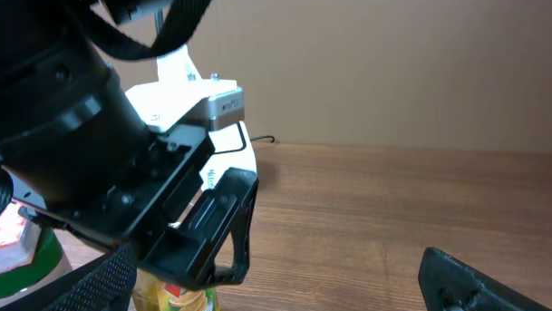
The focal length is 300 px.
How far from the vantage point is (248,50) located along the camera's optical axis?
568 mm

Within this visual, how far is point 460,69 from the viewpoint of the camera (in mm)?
523

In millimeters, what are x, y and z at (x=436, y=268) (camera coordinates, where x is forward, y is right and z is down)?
(86, 47, 33)

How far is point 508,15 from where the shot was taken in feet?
1.558

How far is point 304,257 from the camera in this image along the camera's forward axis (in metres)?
0.346

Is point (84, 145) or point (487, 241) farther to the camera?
point (487, 241)

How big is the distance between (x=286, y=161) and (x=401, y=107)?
0.818ft

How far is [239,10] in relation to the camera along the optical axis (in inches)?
21.17

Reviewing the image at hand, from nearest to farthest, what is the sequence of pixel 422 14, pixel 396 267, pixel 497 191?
1. pixel 396 267
2. pixel 497 191
3. pixel 422 14

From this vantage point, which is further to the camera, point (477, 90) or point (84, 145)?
point (477, 90)

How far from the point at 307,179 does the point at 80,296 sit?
1.454 feet

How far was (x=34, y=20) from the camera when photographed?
0.307 feet

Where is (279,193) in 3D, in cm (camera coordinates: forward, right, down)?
(46.6, 0.6, 6.0)

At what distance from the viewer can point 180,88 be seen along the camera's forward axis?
0.170 m

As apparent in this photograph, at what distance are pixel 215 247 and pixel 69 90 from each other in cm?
8.3

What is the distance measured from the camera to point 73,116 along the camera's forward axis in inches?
4.21

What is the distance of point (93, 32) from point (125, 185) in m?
0.063

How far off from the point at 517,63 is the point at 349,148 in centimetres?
32.3

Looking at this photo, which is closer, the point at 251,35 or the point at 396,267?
the point at 396,267

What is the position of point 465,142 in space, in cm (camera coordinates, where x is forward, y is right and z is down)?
(58.3, 38.0, -2.5)

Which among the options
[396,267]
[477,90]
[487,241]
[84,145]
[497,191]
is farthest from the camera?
[477,90]

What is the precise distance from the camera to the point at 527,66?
1.652ft

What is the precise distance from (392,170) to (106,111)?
0.495 m
